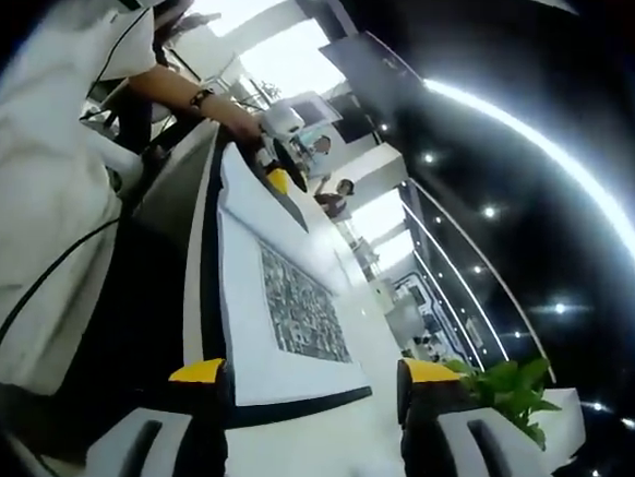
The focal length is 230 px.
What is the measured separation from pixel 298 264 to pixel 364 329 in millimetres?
328

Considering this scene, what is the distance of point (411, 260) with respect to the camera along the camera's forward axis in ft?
19.222

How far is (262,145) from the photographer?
0.421 meters

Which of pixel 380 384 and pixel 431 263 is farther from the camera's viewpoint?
pixel 431 263

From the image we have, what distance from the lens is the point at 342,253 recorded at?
38.10 inches

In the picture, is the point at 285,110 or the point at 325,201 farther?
the point at 325,201

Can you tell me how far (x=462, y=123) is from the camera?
237.5cm

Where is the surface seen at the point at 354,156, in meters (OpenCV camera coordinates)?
(0.851, -1.916, 5.089)

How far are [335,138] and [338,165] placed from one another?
2.175ft

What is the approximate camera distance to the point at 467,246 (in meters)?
3.922

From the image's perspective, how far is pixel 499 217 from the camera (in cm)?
263.3

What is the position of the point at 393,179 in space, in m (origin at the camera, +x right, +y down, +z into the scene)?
(1.674, -1.321, 4.797)

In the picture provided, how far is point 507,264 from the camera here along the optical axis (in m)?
2.814

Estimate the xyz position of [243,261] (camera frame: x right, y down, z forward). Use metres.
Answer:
(-0.067, 0.020, 0.201)

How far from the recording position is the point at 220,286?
6.19 inches

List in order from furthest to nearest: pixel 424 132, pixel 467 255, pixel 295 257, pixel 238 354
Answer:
pixel 467 255 > pixel 424 132 > pixel 295 257 > pixel 238 354

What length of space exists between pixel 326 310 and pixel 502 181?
125.41 inches

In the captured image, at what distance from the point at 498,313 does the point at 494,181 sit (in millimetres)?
2996

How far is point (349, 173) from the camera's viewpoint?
477.6cm

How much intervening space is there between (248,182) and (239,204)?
3.79 inches

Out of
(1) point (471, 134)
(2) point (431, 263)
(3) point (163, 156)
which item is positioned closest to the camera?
(3) point (163, 156)

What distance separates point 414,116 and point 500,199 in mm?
1976
